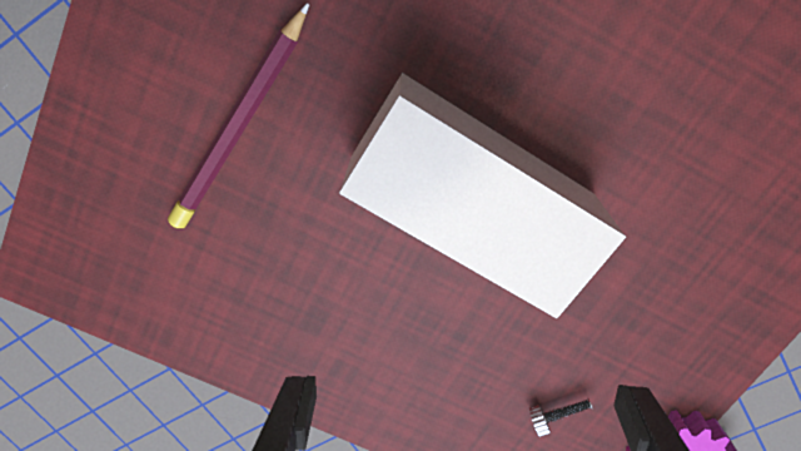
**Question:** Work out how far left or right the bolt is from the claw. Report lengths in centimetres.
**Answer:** 5.8 centimetres to the right.

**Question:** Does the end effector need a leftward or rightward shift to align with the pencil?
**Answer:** Left.

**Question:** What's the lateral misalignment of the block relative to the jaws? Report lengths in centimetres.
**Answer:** 1.1 centimetres to the right.

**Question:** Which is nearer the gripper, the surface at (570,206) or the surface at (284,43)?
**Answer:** The surface at (570,206).

